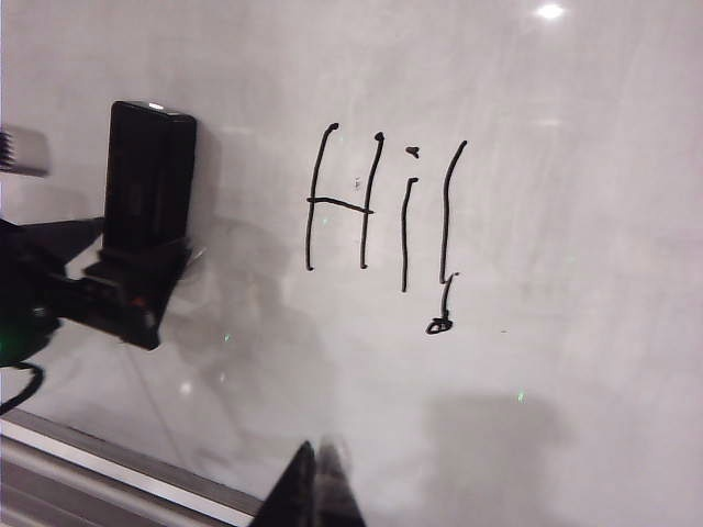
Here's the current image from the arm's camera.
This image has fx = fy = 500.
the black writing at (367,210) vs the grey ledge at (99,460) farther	the grey ledge
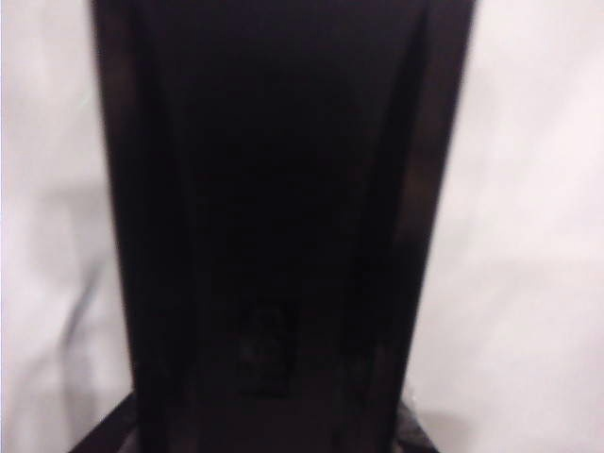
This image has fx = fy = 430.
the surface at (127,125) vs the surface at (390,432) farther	the surface at (390,432)
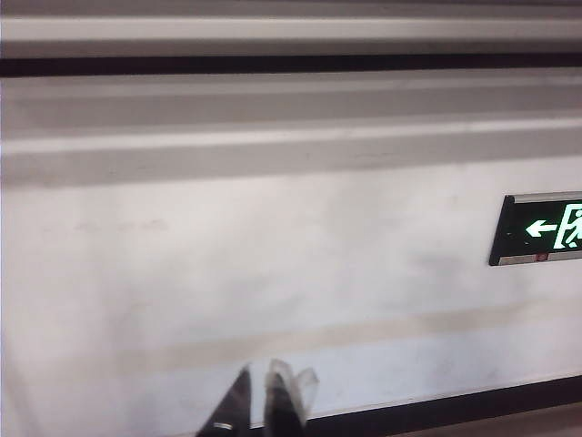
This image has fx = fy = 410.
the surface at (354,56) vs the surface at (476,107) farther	the surface at (476,107)
